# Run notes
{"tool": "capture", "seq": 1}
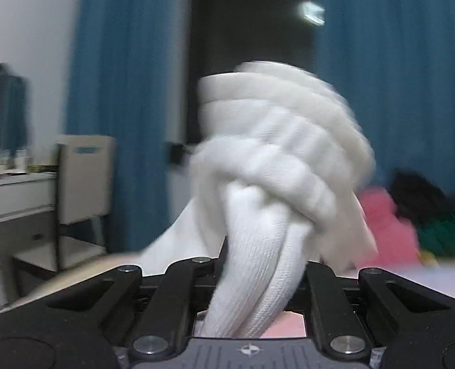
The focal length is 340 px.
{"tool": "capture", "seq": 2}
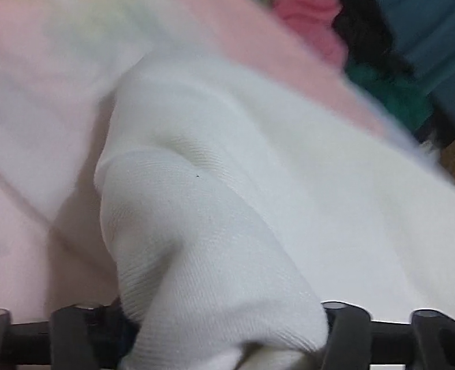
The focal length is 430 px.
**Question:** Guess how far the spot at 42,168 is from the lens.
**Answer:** About 0.20 meters

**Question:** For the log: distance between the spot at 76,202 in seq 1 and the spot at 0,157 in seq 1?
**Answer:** About 0.62 meters

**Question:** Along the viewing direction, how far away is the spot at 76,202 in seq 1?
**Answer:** About 1.29 meters

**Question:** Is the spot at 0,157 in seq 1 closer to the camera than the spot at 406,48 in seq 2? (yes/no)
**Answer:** Yes

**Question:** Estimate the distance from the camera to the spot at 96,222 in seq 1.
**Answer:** About 1.83 meters

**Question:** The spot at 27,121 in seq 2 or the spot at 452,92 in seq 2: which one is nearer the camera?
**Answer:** The spot at 27,121 in seq 2

